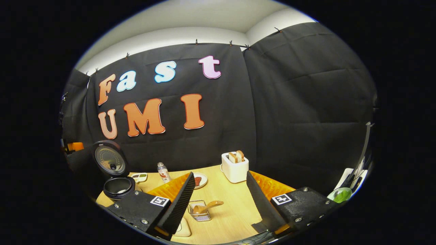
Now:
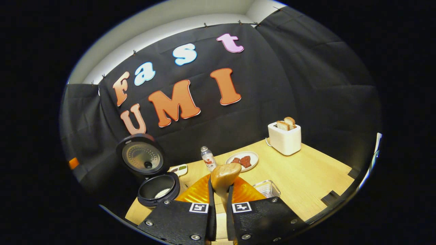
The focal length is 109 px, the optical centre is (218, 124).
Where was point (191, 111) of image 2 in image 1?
[157, 129]
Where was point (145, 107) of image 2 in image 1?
[120, 114]
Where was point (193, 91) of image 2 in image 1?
[162, 110]
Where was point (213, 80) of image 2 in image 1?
[182, 103]
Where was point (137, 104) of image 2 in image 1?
[114, 109]
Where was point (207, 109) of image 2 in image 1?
[171, 129]
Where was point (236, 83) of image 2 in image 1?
[202, 110]
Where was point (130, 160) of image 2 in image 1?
[100, 159]
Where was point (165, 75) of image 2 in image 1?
[143, 88]
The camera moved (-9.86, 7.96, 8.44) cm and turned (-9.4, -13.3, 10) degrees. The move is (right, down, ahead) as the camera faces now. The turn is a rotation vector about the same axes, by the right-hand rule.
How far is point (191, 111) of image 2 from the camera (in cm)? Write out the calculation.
Match in image 1: (157, 129)
Lens distortion: too large to triangulate
Estimated depth: about 78.5 cm
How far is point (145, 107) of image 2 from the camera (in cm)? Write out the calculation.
Match in image 1: (120, 114)
Lens distortion: too large to triangulate
Estimated depth: about 75.0 cm
